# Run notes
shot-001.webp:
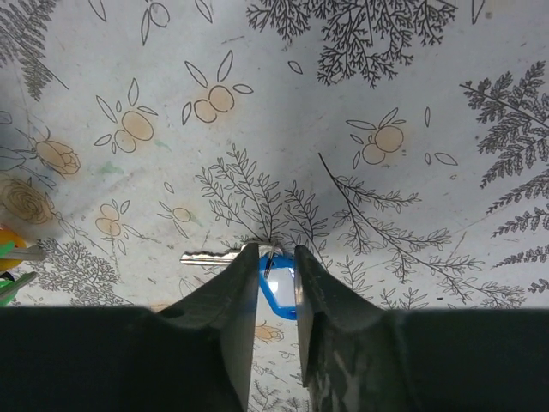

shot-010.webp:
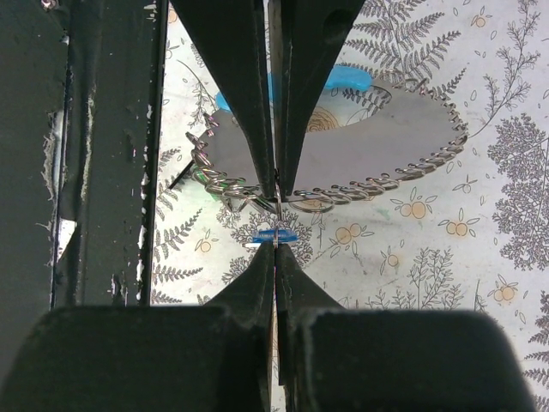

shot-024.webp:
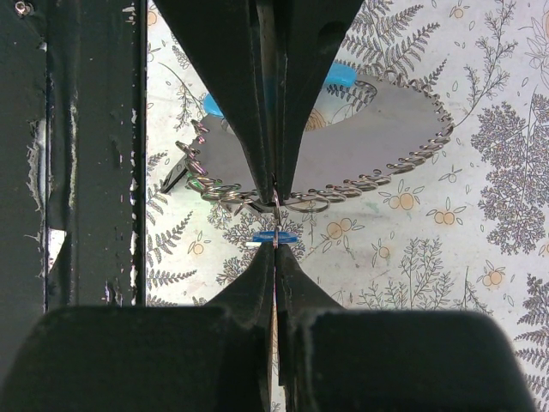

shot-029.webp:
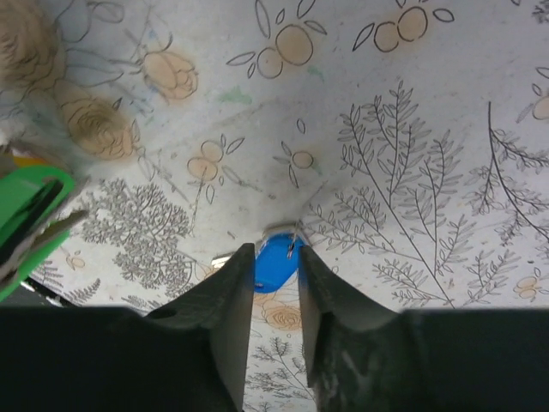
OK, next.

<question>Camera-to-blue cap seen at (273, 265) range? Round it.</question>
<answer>7 inches</answer>
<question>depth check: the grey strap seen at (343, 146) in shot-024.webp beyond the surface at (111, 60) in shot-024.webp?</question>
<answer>No</answer>
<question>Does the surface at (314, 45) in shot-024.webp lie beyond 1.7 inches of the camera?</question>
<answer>Yes</answer>
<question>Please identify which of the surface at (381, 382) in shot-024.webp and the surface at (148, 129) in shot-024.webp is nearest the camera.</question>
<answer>The surface at (381, 382) in shot-024.webp</answer>
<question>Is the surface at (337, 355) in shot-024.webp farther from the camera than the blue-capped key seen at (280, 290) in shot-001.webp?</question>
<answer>No</answer>
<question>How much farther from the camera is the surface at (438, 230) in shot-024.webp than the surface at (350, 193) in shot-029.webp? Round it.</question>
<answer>4 inches</answer>
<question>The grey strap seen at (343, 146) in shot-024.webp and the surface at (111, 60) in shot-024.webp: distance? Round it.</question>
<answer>7 inches</answer>
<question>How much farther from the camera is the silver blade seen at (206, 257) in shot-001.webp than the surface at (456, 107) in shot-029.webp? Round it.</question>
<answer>2 inches</answer>
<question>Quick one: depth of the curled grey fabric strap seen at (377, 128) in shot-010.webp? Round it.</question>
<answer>8 inches</answer>
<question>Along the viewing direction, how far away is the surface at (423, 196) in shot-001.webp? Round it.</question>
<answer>5 inches</answer>
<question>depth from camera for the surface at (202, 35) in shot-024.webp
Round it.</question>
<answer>3 inches</answer>
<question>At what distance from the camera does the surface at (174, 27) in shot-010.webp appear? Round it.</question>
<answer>10 inches</answer>
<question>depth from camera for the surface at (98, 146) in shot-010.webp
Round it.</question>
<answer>10 inches</answer>
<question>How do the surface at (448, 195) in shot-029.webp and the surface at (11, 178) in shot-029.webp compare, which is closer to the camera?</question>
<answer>The surface at (11, 178) in shot-029.webp</answer>
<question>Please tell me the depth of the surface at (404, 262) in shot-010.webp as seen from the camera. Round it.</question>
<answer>10 inches</answer>
